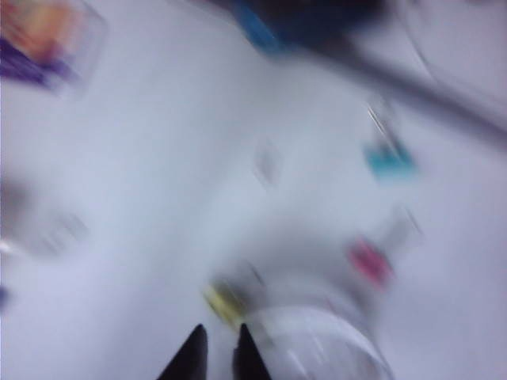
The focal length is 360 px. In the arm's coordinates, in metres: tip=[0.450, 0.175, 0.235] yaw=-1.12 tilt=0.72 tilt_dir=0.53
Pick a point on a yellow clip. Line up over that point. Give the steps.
Yellow clip: at (226, 301)
Going straight down, the gripper lands at: (262, 281)
Error right in the image ≈ -0.023 m
Error up in the image ≈ -0.012 m
Image right, in the arm's axes = (cos(yaw), sin(yaw)) = (cos(-1.12), sin(-1.12)) = (0.436, -0.900)
Image up, in the arm's axes = (-sin(yaw), cos(yaw)) = (0.900, 0.436)
Move = error right × image right + error up × image up = -0.023 × (0.436, -0.900) + (-0.012) × (0.900, 0.436) = (-0.021, 0.015) m
Target = tip + move = (0.450, 0.175) + (-0.021, 0.015) = (0.429, 0.190) m
Distance to move = √((-0.021)² + 0.015²) = 0.026 m
Already lined up (within 0.02 m)? 0.026 ≥ 0.02, so no
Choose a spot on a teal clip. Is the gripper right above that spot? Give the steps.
Teal clip: at (390, 161)
Going straight down, the gripper lands at: (262, 281)
Error right in the image ≈ 0.084 m
Error up in the image ≈ 0.079 m
Image right, in the arm's axes = (cos(yaw), sin(yaw)) = (cos(-1.12), sin(-1.12)) = (0.436, -0.900)
Image up, in the arm's axes = (-sin(yaw), cos(yaw)) = (0.900, 0.436)
Move = error right × image right + error up × image up = 0.084 × (0.436, -0.900) + 0.079 × (0.900, 0.436) = (0.108, -0.041) m
Target = tip + move = (0.450, 0.175) + (0.108, -0.041) = (0.558, 0.134) m
Distance to move = √(0.108² + (-0.041)²) = 0.116 m
Lined up (within 0.02 m)? 0.116 ≥ 0.02, so no
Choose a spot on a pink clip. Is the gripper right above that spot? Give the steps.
Pink clip: at (369, 261)
Going straight down, the gripper lands at: (262, 281)
Error right in the image ≈ 0.068 m
Error up in the image ≈ 0.015 m
Image right, in the arm's axes = (cos(yaw), sin(yaw)) = (cos(-1.12), sin(-1.12)) = (0.436, -0.900)
Image up, in the arm's axes = (-sin(yaw), cos(yaw)) = (0.900, 0.436)
Move = error right × image right + error up × image up = 0.068 × (0.436, -0.900) + 0.015 × (0.900, 0.436) = (0.043, -0.055) m
Target = tip + move = (0.450, 0.175) + (0.043, -0.055) = (0.493, 0.120) m
Distance to move = √(0.043² + (-0.055)²) = 0.070 m
Lined up (within 0.02 m)? 0.070 ≥ 0.02, so no
